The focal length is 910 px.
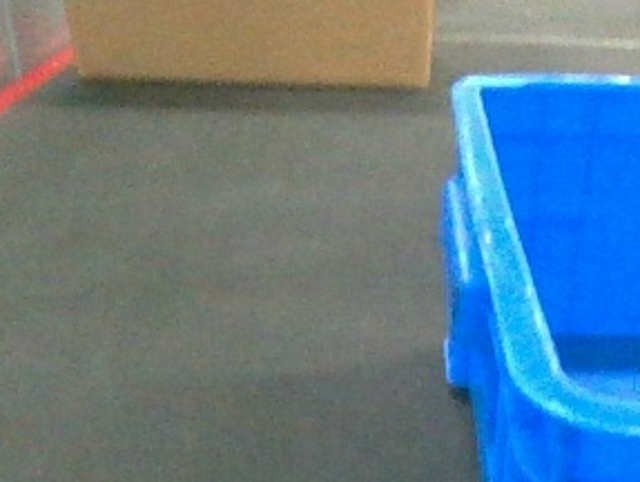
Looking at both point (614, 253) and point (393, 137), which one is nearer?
point (614, 253)

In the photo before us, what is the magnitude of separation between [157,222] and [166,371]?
26.3cm

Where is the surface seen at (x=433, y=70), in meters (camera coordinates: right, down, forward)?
(0.161, -0.236, 1.303)

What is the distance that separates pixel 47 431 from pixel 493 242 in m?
0.31

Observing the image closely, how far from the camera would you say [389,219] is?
0.80m

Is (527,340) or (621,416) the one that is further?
(527,340)

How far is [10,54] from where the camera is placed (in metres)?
1.28

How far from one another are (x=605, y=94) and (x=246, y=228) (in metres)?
0.37

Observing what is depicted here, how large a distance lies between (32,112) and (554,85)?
77.4cm

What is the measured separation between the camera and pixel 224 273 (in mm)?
703

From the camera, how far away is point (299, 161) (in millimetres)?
944

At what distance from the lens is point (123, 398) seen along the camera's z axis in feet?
1.77

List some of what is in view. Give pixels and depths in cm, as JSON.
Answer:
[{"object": "worktop", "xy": [119, 373], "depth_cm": 56.7}]

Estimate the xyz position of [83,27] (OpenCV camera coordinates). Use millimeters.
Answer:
(-291, -261, 1214)

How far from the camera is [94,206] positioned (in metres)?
0.85

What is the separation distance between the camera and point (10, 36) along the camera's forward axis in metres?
1.29

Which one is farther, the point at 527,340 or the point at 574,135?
the point at 574,135

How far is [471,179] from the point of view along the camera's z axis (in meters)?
0.38
